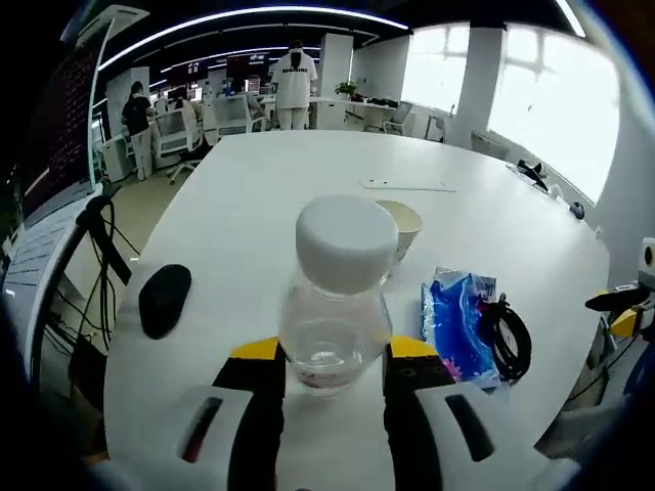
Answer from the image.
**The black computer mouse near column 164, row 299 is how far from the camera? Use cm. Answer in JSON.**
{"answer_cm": 18.9}

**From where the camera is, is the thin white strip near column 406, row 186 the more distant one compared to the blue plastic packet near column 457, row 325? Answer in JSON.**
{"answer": true}

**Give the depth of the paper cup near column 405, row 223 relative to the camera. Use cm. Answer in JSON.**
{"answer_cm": 24.4}

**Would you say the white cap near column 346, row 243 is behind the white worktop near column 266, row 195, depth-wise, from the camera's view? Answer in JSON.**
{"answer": false}

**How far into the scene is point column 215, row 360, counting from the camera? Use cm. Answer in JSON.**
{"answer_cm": 17.2}

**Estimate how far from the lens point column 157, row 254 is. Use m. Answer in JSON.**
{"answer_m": 0.264}

